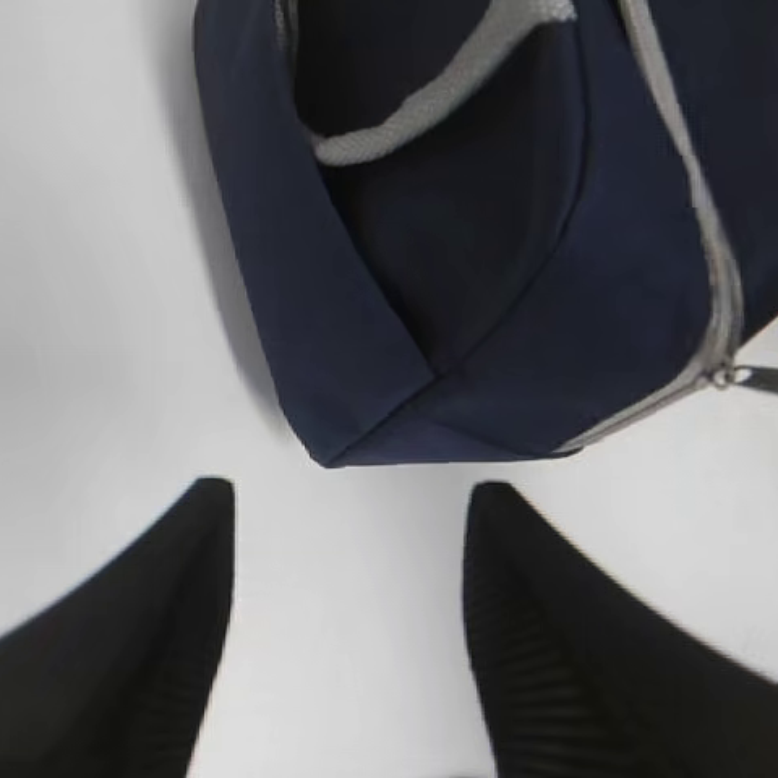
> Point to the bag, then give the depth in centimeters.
509,211, 20 cm
